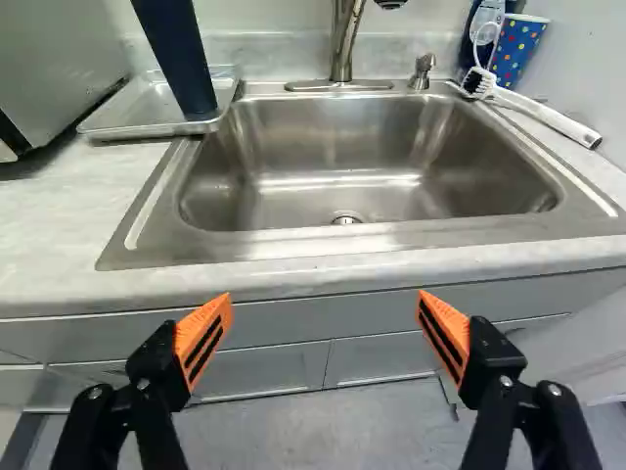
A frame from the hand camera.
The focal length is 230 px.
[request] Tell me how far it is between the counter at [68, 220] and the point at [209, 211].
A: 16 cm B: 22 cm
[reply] A
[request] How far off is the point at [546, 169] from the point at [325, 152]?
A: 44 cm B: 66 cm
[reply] A
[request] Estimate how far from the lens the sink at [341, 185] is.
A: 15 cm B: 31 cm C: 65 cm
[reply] C
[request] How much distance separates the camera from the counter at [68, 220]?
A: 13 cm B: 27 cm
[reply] B
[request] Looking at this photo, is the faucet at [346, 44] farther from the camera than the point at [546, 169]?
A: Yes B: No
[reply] A
